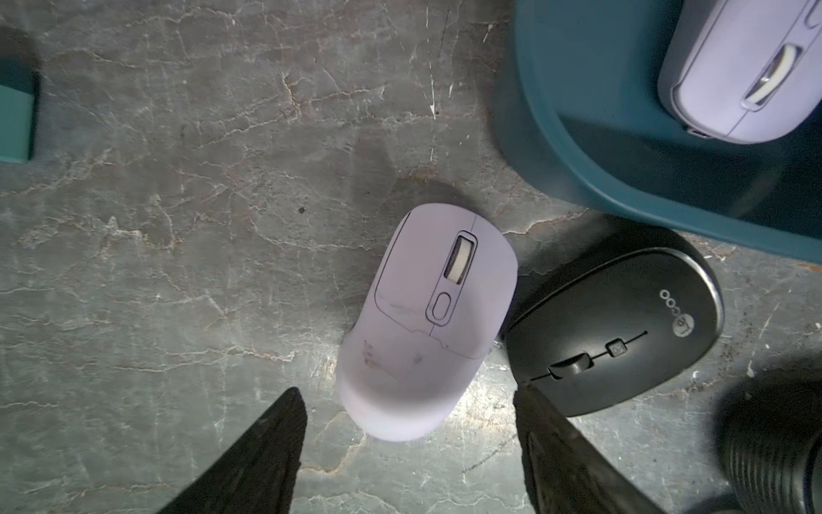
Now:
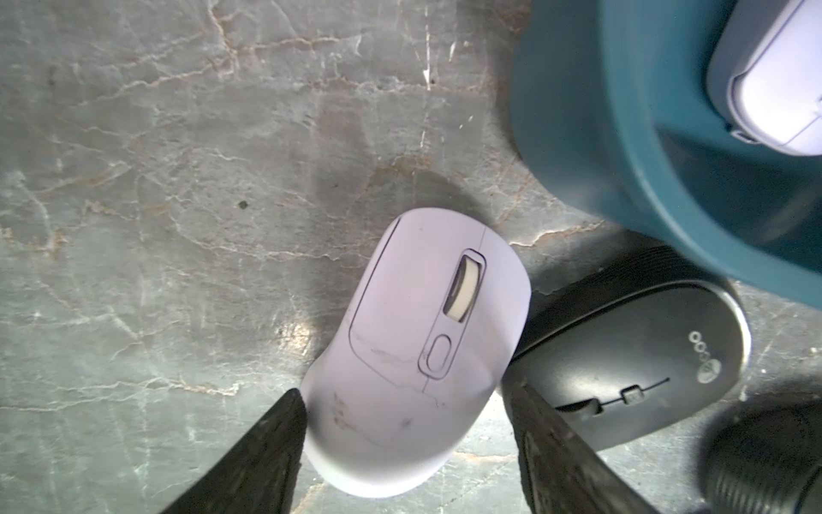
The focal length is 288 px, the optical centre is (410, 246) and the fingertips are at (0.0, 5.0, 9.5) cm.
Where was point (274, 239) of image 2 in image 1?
[323, 235]
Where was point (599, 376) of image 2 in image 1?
[587, 334]
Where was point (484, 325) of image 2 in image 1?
[482, 286]
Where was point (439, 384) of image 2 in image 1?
[443, 329]
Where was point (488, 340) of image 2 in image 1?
[486, 297]
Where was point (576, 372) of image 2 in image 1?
[566, 331]
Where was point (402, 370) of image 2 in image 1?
[413, 319]
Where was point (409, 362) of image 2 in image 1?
[419, 312]
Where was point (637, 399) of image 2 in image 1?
[621, 351]
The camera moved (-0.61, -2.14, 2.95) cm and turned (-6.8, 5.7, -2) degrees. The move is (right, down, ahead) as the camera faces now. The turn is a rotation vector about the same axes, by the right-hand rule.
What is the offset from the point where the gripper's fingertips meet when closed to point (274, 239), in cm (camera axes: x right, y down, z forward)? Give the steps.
In image 1: (323, 235)
Lens distortion: small
Without the rotation = (323, 235) rotated by (6.8, -5.7, 2) degrees = (290, 196)
Parallax in y = 196 - 239 = -43 px
Pixels from centre = 196 - 246 = -50 px
Depth = (focal length · move down - pixels from centre · move ahead) / parallax = (288 · (-2.14) - (-50) · 2.95) / (-43) = (-616.32 - (-147.5)) / (-43) = -468.82 / (-43) = 10.9 cm
Right of the camera = (x - centre x) · depth / focal length = (274 - 410) · 10.9 / 288 = -5.1 cm
Down from the camera = (y - centre y) · depth / focal length = (239 - 246) · 10.9 / 288 = -0.3 cm
From the fingertips = (right, down, depth) - fingertips = (-5.1, -0.3, 10.9) - (0.0, 5.0, 9.5) = (-5.1, -5.3, 1.4) cm
Would closing now pinch that exact spot? no
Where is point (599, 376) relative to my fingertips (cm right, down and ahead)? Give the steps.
In image 1: (587, 334)
Lens distortion: small
Without the rotation = (587, 334) rotated by (6.8, -5.7, 2) degrees = (543, 299)
Parallax in y = 299 - 376 = -77 px
Pixels from centre = 299 - 246 = 53 px
Depth = (focal length · move down - pixels from centre · move ahead) / parallax = (288 · (-2.14) - 53 · 2.95) / (-77) = (-616.32 - 156.35) / (-77) = -772.67 / (-77) = 10.0 cm
Right of the camera ≈ 6.6 cm
Down from the camera ≈ 4.3 cm
From the fingertips = (right, down, depth) - fingertips = (6.6, 4.3, 10.0) - (0.0, 5.0, 9.5) = (6.6, -0.7, 0.5) cm
Would closing now pinch that exact spot? no
